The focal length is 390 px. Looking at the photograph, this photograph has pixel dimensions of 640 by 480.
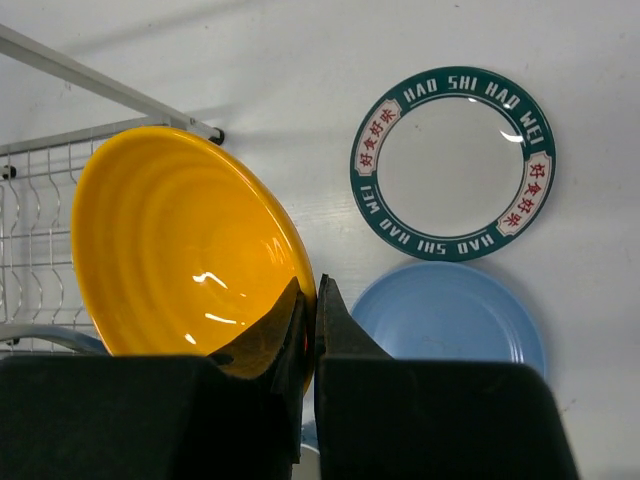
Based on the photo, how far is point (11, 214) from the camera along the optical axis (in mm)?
609

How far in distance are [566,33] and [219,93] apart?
0.401m

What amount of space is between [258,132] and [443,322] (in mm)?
314

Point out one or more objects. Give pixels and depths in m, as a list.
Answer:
- yellow bowl (181, 260): 0.192 m

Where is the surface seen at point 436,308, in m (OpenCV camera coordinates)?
(0.114, 0.074, 0.414)

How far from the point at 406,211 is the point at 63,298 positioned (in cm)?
51.1

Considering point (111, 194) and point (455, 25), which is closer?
point (111, 194)

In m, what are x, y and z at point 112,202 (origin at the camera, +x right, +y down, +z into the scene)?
(-0.096, -0.016, 0.173)

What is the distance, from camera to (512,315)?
1.253ft

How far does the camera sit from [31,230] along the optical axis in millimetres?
596

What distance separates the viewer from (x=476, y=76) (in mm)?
397

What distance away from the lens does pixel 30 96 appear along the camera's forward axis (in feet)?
2.015

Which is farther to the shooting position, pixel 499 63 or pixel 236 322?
pixel 499 63

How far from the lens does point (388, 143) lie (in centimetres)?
43.5

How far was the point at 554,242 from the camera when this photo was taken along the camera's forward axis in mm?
388

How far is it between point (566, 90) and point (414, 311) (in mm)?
271

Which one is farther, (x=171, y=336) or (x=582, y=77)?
(x=582, y=77)

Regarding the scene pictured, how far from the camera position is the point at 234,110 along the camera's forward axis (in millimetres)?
504
